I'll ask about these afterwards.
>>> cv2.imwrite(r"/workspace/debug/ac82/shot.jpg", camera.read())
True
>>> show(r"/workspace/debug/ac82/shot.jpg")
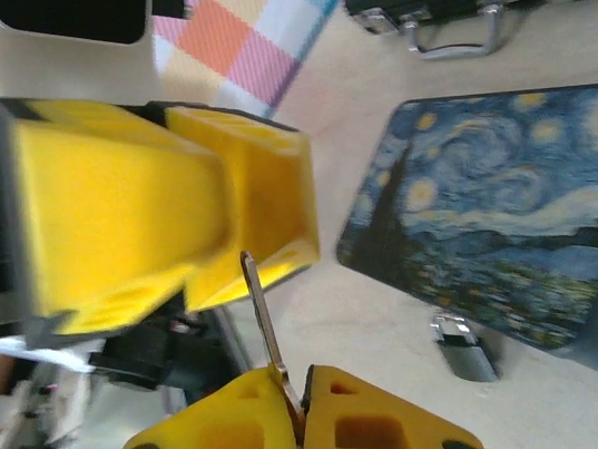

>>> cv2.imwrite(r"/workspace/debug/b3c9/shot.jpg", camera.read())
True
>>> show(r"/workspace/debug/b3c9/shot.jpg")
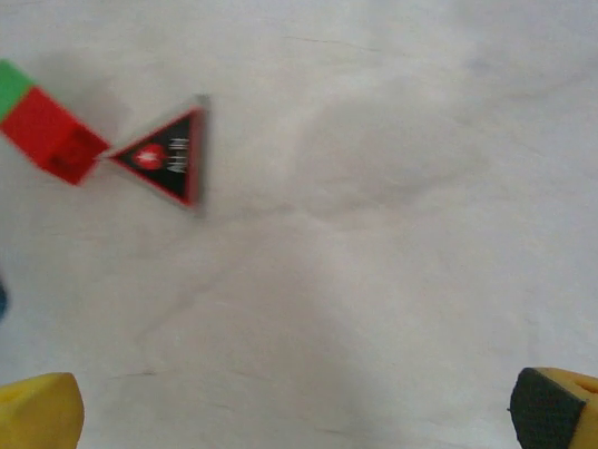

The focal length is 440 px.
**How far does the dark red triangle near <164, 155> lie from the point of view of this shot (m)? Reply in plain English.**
Close to 0.238 m.

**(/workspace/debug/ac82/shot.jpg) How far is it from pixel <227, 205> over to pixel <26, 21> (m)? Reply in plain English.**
I get 0.091 m.

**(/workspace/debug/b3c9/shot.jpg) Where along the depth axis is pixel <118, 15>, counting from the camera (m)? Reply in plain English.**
I'd say 0.272 m.

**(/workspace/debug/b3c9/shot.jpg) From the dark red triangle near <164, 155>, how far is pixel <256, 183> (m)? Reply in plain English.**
About 0.053 m apart.

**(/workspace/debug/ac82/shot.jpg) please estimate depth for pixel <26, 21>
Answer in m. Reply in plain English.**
Approximately 0.116 m.

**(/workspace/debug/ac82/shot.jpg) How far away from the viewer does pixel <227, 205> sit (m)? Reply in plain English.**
Pixel <227, 205> sits about 0.072 m away.

